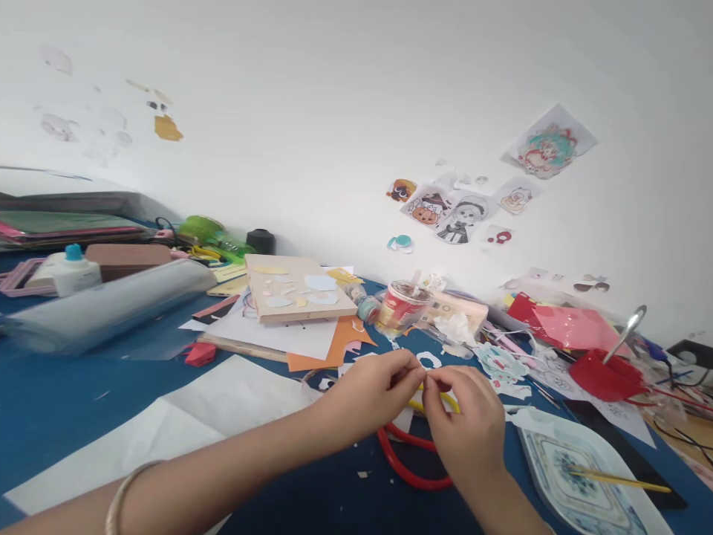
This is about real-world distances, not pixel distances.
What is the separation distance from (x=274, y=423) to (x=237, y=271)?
0.463 meters

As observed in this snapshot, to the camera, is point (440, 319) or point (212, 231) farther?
point (212, 231)

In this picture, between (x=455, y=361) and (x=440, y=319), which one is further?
(x=440, y=319)

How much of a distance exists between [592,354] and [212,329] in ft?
2.267

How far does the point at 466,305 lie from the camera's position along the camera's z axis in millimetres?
473

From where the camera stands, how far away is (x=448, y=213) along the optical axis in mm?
539

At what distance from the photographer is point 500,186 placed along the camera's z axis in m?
0.482

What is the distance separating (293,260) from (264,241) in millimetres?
181

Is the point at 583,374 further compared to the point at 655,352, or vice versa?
the point at 655,352

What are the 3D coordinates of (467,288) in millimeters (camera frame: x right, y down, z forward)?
(318, 80, 636)

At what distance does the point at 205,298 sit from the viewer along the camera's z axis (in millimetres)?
472

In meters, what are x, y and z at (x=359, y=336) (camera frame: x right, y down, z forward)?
(0.008, 0.159, 0.419)

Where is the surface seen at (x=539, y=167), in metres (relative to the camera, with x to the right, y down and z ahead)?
(0.387, -0.283, 0.444)

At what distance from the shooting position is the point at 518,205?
492mm

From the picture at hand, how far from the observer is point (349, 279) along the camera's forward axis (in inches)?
22.93

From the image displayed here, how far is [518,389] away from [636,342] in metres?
0.520

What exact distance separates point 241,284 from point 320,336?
0.724 feet

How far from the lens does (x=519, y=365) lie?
1.421 ft

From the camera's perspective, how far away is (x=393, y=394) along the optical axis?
7.75 inches

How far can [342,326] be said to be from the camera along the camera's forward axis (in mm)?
417

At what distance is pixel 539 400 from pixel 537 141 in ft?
2.148
